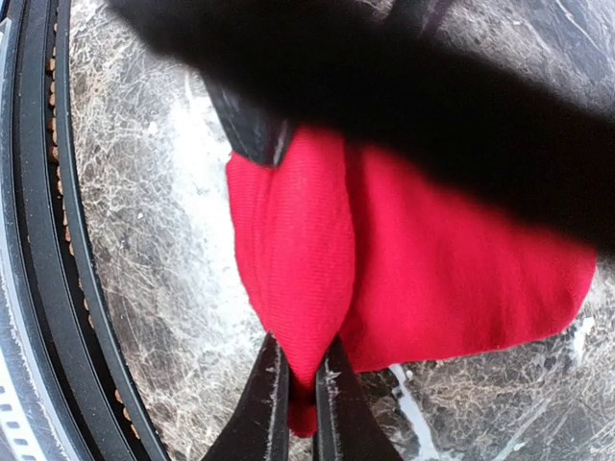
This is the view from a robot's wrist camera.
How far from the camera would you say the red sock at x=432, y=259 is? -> The red sock at x=432, y=259 lies at roughly 3.6 in from the camera.
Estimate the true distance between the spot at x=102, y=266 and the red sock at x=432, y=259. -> Measured in 3D, the distance from the spot at x=102, y=266 to the red sock at x=432, y=259 is 4.7 in.
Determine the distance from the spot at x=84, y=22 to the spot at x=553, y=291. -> Between the spot at x=84, y=22 and the spot at x=553, y=291, the distance is 9.5 in.
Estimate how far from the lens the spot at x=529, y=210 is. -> From the viewpoint of this photo, the spot at x=529, y=210 is 3.6 in away.
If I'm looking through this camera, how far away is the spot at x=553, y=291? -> The spot at x=553, y=291 is at a depth of 3.3 in.
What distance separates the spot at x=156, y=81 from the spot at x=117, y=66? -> Between the spot at x=156, y=81 and the spot at x=117, y=66, the distance is 1.0 in.
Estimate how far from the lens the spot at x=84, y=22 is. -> From where the picture was taken, the spot at x=84, y=22 is about 4.9 in away.
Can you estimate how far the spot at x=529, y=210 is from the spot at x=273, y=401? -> A string stretched from the spot at x=273, y=401 to the spot at x=529, y=210 would measure 3.8 in.
